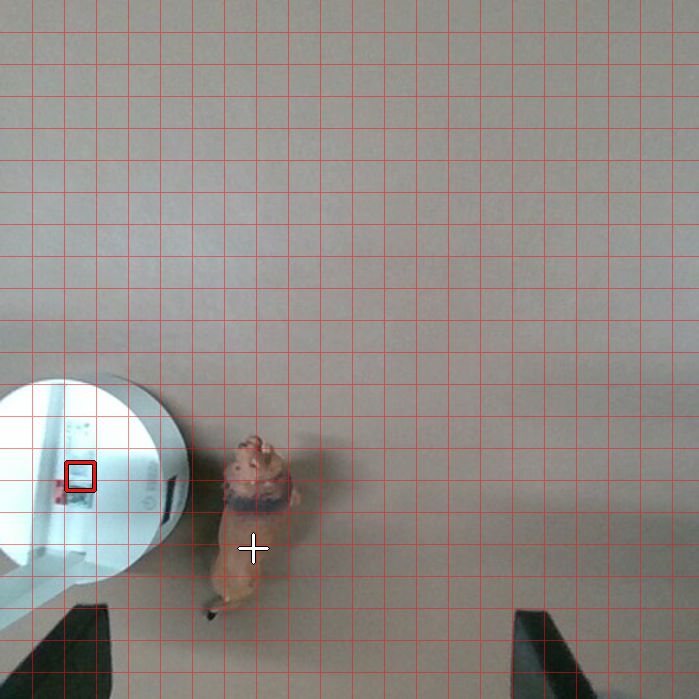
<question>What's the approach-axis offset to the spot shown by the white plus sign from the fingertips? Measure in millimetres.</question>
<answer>187</answer>
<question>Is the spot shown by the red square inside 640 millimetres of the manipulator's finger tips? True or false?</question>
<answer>true</answer>
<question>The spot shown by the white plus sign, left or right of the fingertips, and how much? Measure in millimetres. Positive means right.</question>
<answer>-43</answer>
